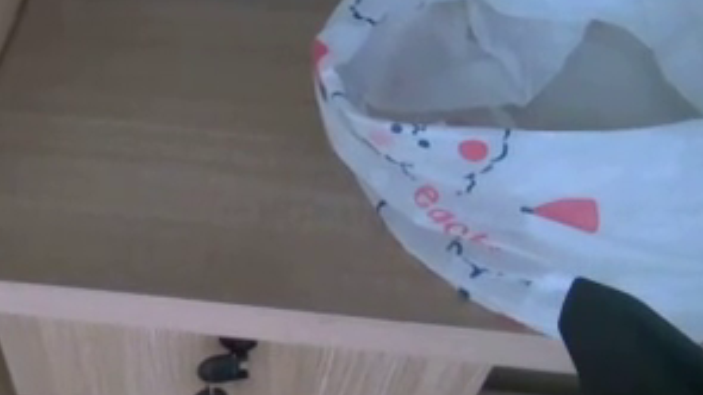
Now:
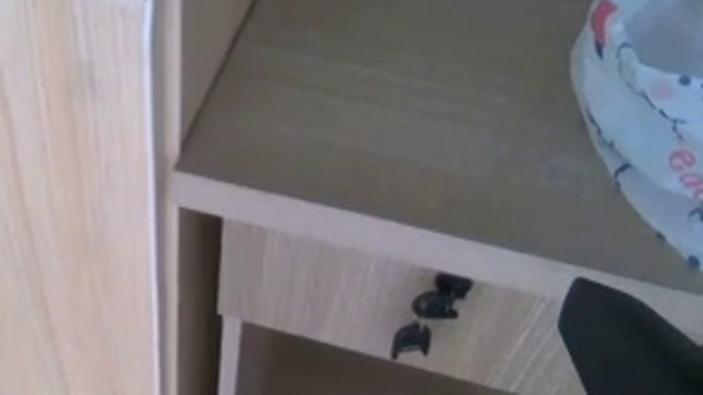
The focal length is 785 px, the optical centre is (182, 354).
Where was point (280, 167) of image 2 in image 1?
[28, 250]
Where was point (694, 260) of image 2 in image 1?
[464, 291]
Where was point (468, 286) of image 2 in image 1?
[251, 346]
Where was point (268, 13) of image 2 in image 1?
[14, 71]
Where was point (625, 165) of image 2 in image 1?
[381, 201]
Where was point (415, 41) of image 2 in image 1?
[173, 83]
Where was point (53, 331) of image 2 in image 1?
out of view
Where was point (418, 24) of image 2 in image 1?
[175, 63]
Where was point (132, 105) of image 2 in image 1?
out of view
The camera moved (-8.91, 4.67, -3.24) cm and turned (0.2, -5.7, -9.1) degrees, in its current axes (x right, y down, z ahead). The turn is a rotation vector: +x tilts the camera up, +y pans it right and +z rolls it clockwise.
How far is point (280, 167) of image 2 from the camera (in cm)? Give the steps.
In image 1: (28, 250)
Lens distortion: small
With the camera's turn undone = (28, 250) rotated by (-0.2, 5.7, 9.1) degrees = (125, 238)
Disparity in x = 125 - 280 = -155 px
Pixels from centre = 125 - 182 = -57 px
Depth = (focal length · move right - pixels from centre · move ahead) / disparity = (785 · (-8.91) - (-57) · (-3.24)) / (-155) = (-6994.35 - 184.68) / (-155) = -7179.03 / (-155) = 46.3 cm
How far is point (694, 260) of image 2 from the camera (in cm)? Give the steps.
In image 1: (464, 291)
Lens distortion: small
With the camera's turn undone = (464, 291) rotated by (-0.2, 5.7, 9.1) degrees = (562, 345)
Disparity in x = 562 - 694 = -132 px
Pixels from centre = 562 - 182 = 380 px
Depth = (focal length · move right - pixels from centre · move ahead) / disparity = (785 · (-8.91) - 380 · (-3.24)) / (-132) = (-6994.35 - (-1231.2)) / (-132) = -5763.15 / (-132) = 43.7 cm
